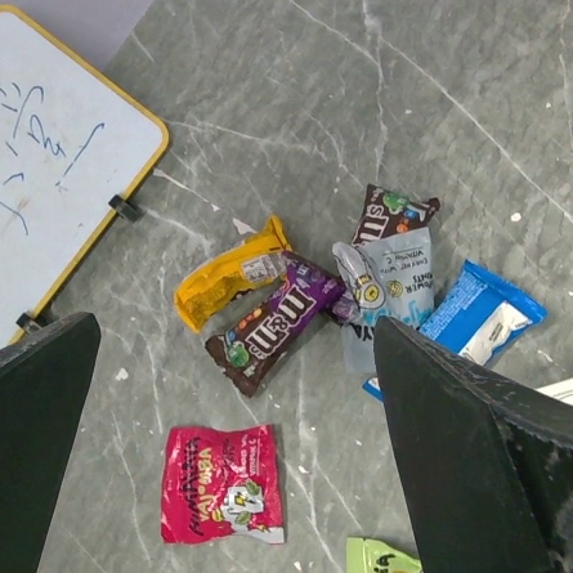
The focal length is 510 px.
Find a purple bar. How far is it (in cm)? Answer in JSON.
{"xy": [278, 319], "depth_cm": 39.3}
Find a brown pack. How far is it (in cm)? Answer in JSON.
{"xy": [394, 211], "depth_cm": 39.2}
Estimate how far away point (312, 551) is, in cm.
37.0
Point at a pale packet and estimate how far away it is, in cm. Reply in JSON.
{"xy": [392, 277], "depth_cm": 37.2}
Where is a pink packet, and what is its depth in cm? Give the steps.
Position in the image: (224, 483)
Opposite edges: (222, 432), (222, 537)
Size in the image = 537 - 432 = 105 px
True size: about 7.9 cm
Depth = focal length * true size / size in the image = 510 * 7.9 / 105 = 38.4 cm
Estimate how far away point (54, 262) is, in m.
0.496
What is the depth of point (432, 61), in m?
0.446
